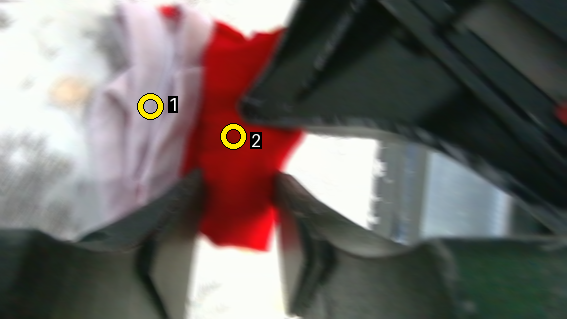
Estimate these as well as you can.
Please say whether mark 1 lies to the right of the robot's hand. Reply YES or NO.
NO
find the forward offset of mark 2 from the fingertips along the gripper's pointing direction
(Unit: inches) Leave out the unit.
0.6
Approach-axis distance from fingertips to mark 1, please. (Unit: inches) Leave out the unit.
1.1
